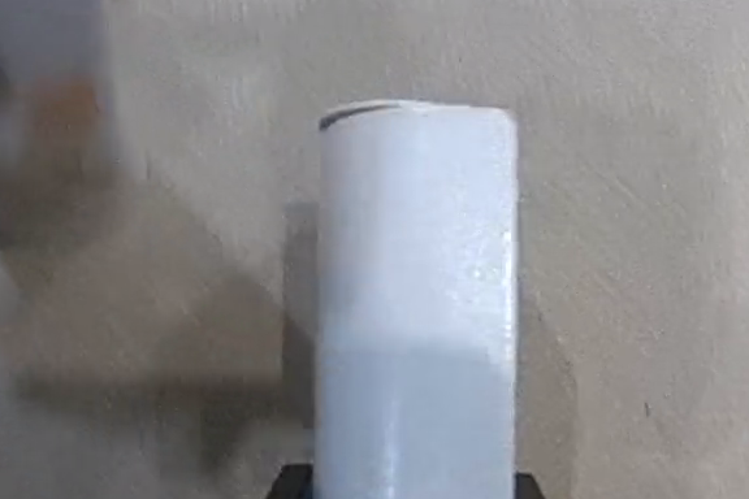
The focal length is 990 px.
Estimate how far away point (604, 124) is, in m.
0.177
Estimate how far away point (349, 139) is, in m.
0.118
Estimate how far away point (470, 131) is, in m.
0.117
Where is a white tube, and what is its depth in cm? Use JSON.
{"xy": [416, 183], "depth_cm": 11.6}
